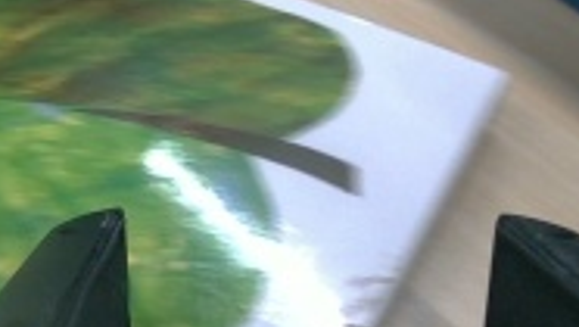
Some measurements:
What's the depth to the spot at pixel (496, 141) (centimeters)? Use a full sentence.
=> The distance between the lens and the spot at pixel (496, 141) is 14.3 cm.
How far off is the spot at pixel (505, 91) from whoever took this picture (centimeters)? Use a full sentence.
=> Along the camera's viewing axis, the spot at pixel (505, 91) is 15.0 cm out.
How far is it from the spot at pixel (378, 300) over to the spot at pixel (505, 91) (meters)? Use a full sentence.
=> The spot at pixel (378, 300) and the spot at pixel (505, 91) sit about 0.066 m from each other.
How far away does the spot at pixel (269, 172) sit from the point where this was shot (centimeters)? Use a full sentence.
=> The z-distance from the camera to the spot at pixel (269, 172) is 12.1 cm.
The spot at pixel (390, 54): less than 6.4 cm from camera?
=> Nope.
